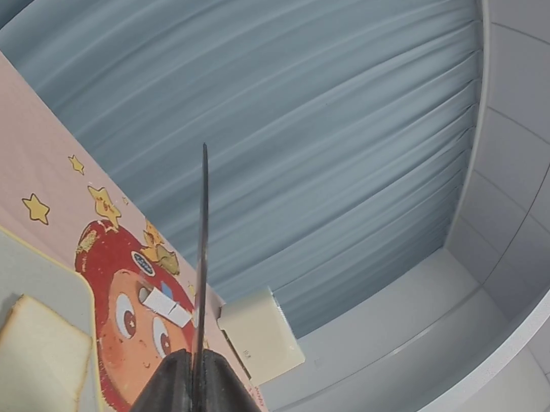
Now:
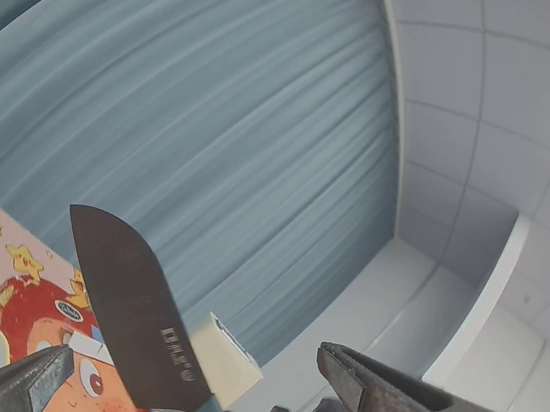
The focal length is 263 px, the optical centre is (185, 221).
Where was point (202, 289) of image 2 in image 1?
[248, 260]
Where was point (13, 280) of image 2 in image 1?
[95, 224]
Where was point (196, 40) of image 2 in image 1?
[292, 1]
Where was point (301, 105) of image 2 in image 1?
[386, 90]
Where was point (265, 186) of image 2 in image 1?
[334, 167]
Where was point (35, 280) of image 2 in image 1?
[114, 227]
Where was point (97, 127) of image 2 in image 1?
[177, 77]
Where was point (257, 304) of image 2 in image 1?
[297, 284]
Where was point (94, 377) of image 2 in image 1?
[163, 337]
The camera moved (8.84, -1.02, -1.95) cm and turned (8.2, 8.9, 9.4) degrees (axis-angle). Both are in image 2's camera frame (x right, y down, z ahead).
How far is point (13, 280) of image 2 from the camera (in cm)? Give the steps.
Match in image 1: (95, 224)
Lens distortion: too large to triangulate
Depth by eye ≈ 35.7 cm
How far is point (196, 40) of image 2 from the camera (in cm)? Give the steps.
Match in image 1: (292, 1)
Lens distortion: too large to triangulate
Depth by eye ≈ 86.9 cm
